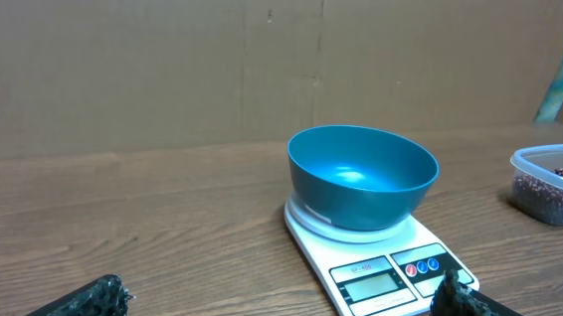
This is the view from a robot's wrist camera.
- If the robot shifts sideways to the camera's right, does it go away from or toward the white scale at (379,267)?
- toward
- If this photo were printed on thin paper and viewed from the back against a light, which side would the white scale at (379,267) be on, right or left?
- left
